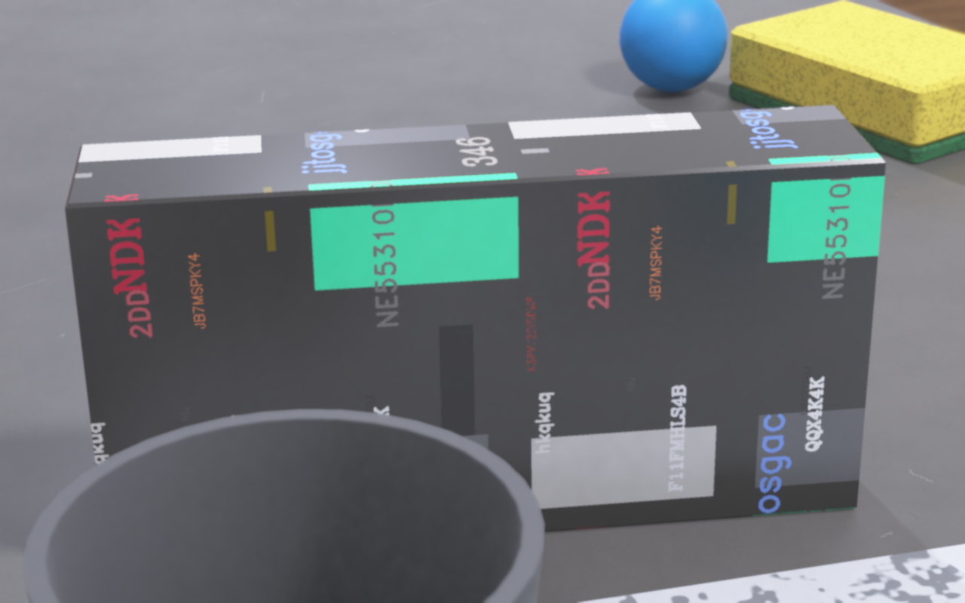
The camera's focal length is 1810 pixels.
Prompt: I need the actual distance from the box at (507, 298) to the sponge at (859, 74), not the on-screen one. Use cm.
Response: 29.8

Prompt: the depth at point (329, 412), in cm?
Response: 27.6

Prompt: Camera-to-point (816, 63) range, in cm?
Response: 67.3

